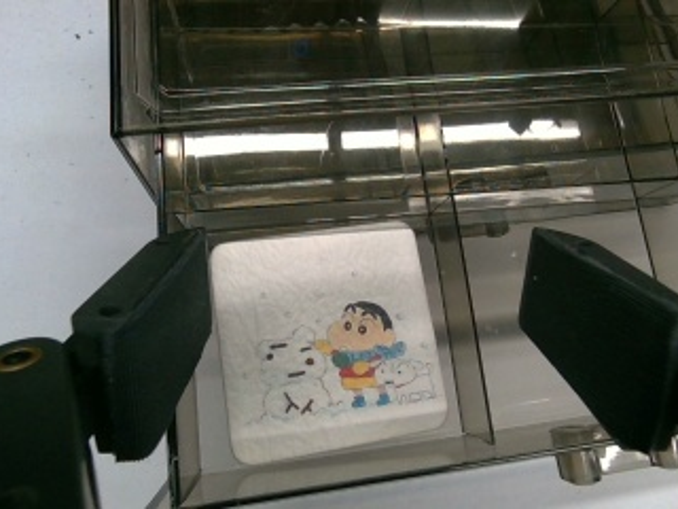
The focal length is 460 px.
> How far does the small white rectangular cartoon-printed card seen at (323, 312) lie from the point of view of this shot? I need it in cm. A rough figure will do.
It's 12cm away.
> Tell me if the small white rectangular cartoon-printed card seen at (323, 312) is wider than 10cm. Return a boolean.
False
